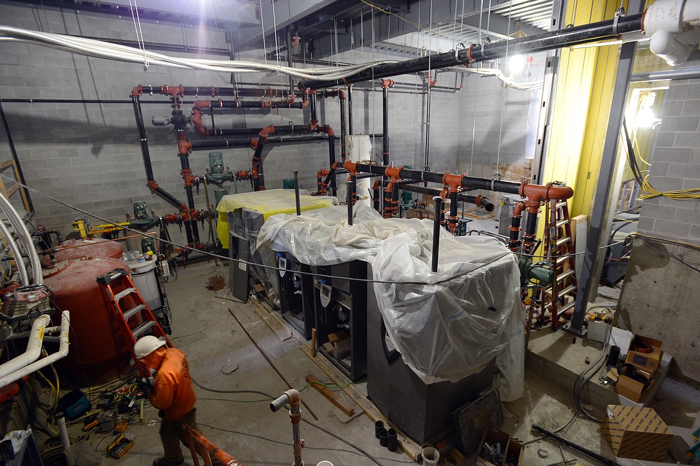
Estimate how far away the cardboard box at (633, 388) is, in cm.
268.2
